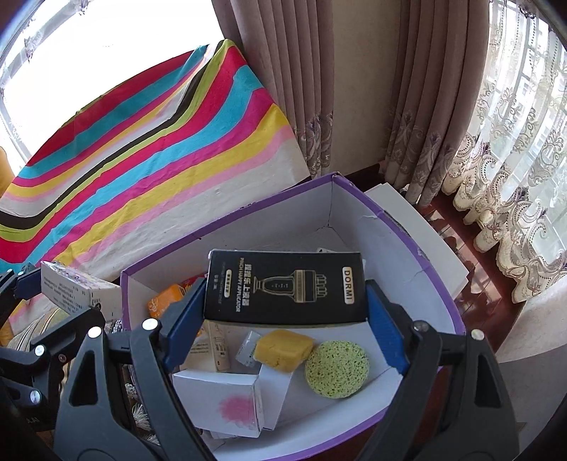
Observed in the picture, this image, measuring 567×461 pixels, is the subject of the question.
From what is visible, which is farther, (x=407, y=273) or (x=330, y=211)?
(x=330, y=211)

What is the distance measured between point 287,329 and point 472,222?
3.024 feet

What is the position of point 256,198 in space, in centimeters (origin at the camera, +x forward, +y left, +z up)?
(25.4, 3.6, 2.6)

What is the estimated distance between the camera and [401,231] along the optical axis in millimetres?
205

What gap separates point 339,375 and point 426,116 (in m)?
0.788

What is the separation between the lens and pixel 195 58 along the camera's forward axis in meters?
0.475

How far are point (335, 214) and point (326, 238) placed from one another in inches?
1.83

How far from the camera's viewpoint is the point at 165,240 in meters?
0.231

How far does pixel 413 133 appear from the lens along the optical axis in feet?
2.208

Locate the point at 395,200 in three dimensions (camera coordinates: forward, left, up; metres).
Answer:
(0.367, -0.200, 0.036)

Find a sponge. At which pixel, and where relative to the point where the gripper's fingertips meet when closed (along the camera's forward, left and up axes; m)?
(337, 369), offset (0.082, -0.059, -0.141)

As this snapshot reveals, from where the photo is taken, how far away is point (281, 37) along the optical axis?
35.8 cm

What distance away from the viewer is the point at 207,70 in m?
0.353

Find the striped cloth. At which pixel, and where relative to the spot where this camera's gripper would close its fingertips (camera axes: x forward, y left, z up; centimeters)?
(142, 160), offset (21.9, 28.5, 15.5)

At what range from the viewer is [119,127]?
476mm

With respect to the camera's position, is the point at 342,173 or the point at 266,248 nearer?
the point at 266,248

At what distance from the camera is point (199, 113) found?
1.269ft

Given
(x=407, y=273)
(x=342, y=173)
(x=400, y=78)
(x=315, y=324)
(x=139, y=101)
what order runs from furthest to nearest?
1. (x=342, y=173)
2. (x=400, y=78)
3. (x=139, y=101)
4. (x=407, y=273)
5. (x=315, y=324)

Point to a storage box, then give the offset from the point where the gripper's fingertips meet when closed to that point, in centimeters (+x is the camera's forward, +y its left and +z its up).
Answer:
[408, 248], offset (7.1, -12.4, 0.7)

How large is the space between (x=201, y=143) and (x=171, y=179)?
91mm
